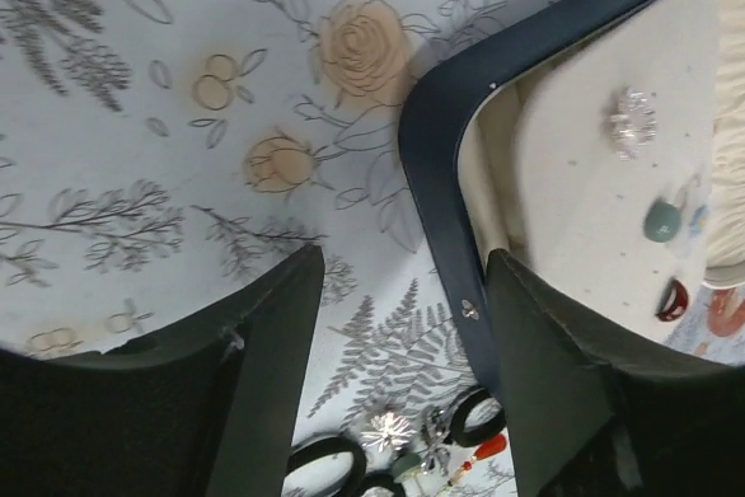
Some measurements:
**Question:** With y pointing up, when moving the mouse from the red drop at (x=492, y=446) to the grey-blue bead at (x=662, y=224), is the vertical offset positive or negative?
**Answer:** Positive.

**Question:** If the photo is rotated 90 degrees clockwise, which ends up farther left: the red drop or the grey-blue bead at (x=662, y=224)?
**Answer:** The red drop.

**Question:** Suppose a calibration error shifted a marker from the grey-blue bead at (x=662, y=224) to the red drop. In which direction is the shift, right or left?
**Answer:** Left.

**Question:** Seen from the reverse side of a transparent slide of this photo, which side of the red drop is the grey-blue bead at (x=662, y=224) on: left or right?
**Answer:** Left.

